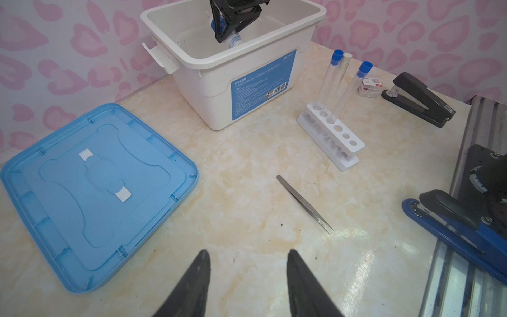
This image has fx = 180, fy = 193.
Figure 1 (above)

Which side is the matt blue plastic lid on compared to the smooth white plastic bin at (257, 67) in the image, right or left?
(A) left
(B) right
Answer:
A
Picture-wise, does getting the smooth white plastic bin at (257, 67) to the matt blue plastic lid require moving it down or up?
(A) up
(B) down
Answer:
B
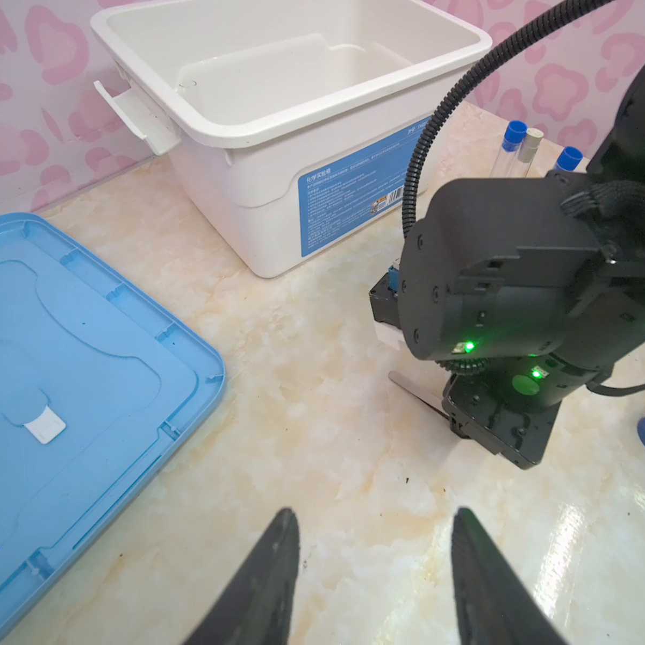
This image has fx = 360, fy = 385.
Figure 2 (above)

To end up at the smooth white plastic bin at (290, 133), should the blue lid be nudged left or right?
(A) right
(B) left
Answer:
A
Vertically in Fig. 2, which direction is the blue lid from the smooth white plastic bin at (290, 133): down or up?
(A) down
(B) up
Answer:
A
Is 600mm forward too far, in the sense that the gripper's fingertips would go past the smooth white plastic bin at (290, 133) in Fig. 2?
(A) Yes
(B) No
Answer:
A
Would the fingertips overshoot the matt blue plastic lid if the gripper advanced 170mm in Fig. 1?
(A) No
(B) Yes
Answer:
A
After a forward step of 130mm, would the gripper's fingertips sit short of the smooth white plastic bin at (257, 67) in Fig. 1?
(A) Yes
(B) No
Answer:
A
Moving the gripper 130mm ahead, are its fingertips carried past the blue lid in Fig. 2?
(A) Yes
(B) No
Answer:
B
